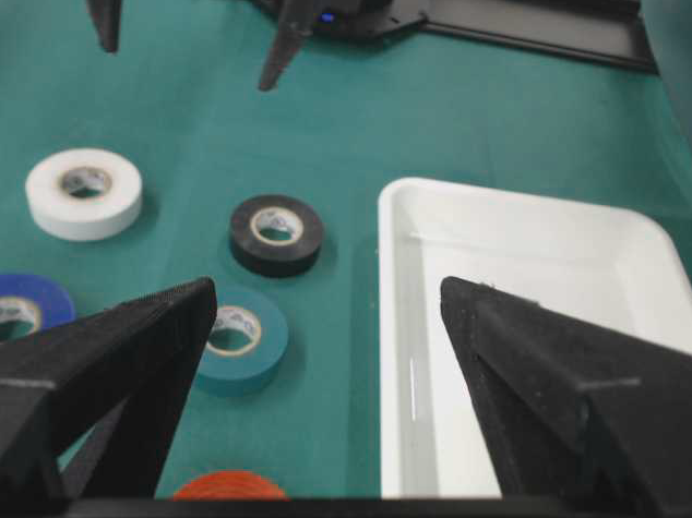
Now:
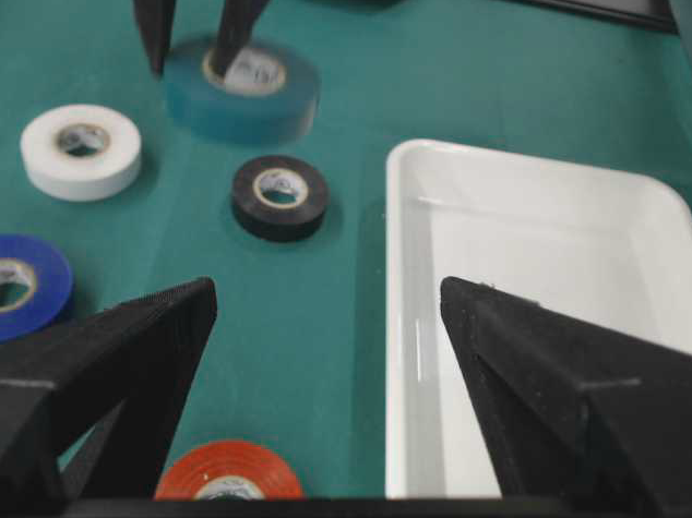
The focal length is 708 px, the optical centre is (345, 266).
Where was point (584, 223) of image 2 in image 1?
[572, 256]
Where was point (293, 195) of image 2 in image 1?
[288, 233]
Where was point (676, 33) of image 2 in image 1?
[657, 74]
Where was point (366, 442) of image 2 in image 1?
[362, 471]
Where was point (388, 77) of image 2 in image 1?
[379, 120]
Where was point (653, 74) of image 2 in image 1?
[635, 113]
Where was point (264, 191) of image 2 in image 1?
[261, 229]
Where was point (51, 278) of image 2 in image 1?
[55, 315]
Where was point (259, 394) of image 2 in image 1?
[257, 425]
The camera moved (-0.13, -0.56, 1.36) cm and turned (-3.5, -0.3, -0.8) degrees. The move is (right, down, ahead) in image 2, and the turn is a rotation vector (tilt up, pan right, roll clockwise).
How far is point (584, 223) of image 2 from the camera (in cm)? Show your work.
Match in image 1: (572, 256)
Lens distortion: small
Corrected for the turn = (572, 256) rotated by (3.5, 0.3, 0.8) degrees = (577, 216)
Parallax in x = 577 - 584 = -7 px, too small to triangulate
Depth by eye ~ 52.9 cm
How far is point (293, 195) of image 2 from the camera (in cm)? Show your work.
Match in image 1: (288, 233)
Lens distortion: small
Corrected for the turn = (288, 233) rotated by (3.5, 0.3, 0.8) degrees = (292, 189)
Parallax in y = 189 - 195 = -6 px, too small to triangulate
Depth by eye ~ 48.8 cm
